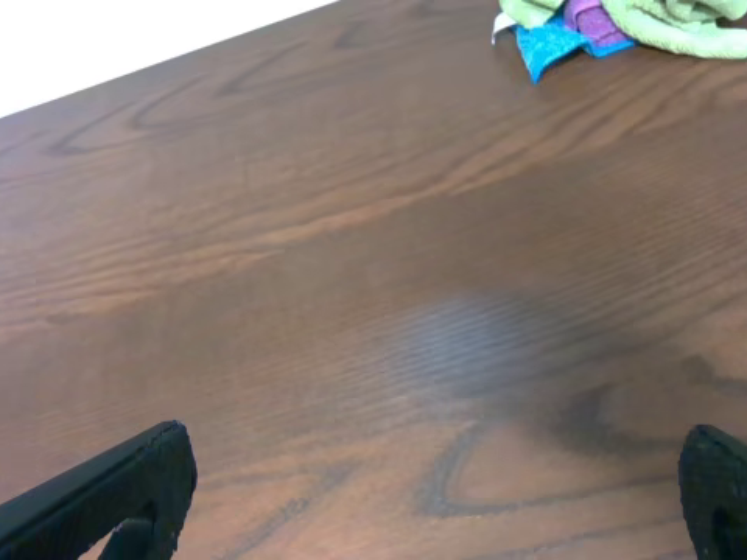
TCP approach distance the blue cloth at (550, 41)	0.42 m
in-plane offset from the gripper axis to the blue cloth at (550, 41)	right by 0.10 m, up by 0.08 m
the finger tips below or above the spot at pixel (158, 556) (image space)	above
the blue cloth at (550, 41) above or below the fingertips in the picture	above
